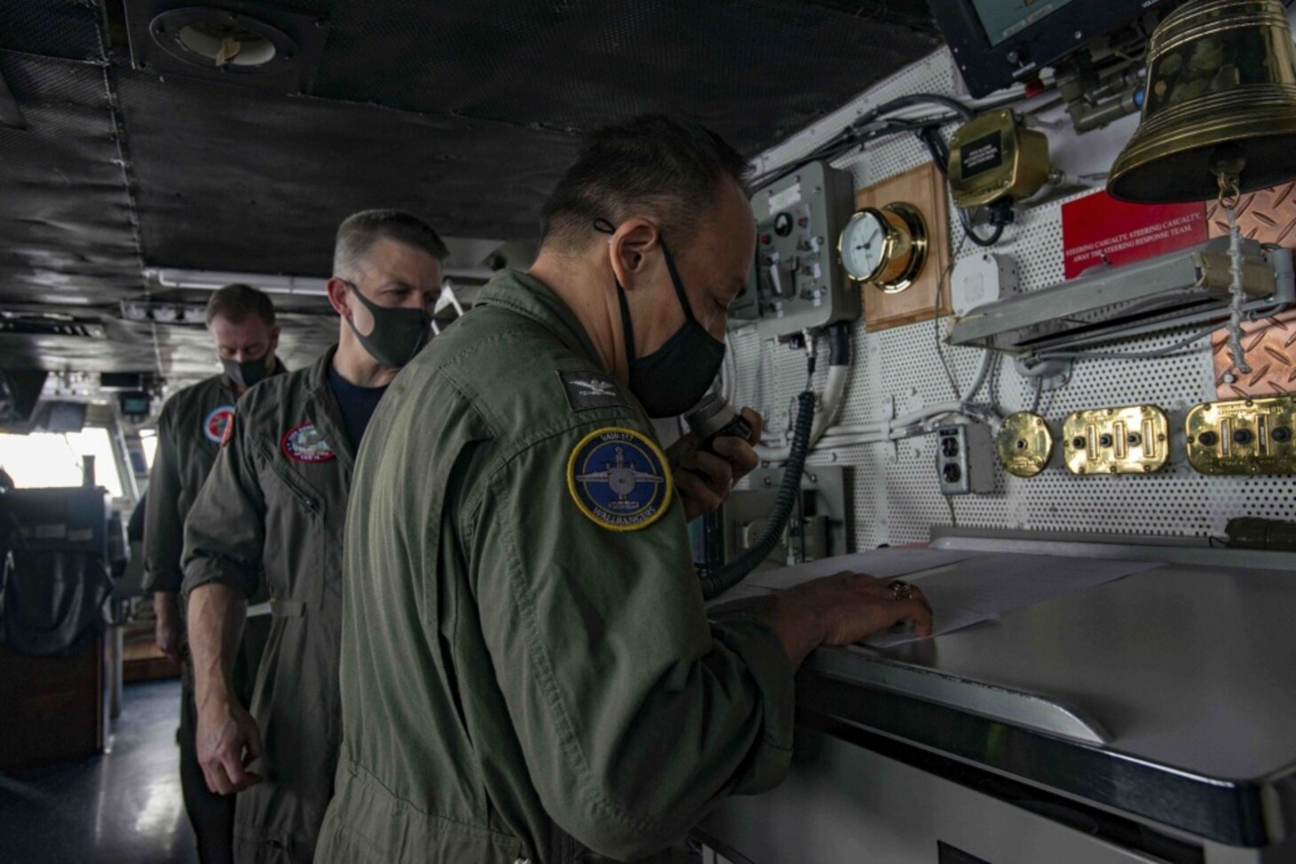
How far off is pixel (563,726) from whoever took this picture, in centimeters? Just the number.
76.6
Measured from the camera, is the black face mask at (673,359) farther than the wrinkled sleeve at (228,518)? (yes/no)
No
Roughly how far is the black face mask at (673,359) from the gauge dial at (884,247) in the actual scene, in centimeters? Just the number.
74.4
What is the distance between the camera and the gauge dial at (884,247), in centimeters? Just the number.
164.4
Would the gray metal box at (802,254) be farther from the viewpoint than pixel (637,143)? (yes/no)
Yes
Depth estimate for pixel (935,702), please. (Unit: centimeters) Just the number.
84.7
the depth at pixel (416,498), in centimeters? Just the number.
85.7
